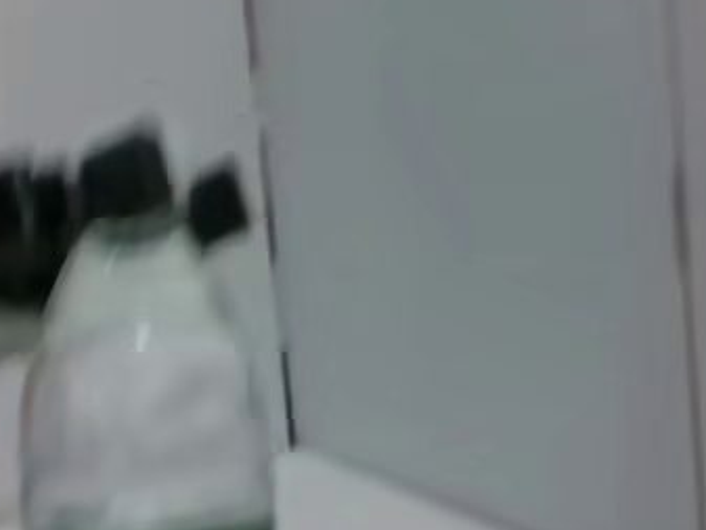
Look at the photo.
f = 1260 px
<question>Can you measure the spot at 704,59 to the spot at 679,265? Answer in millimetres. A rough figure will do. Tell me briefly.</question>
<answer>That's roughly 99 mm.</answer>
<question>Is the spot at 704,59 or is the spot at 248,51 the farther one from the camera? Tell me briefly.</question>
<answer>The spot at 248,51 is further away.</answer>
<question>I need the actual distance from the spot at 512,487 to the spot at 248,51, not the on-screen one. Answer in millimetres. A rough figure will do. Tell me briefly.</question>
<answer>Straight line: 366 mm.</answer>
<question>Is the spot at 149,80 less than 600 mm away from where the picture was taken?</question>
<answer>No.</answer>
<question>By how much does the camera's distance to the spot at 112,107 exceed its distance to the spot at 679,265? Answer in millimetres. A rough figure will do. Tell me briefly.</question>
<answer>Around 259 mm deeper.</answer>
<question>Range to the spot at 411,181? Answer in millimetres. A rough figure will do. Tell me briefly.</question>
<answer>783 mm, roughly.</answer>
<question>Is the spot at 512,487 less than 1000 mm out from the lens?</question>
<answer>Yes.</answer>
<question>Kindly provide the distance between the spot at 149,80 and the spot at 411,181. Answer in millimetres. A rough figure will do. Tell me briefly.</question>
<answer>The distance is about 211 mm.</answer>
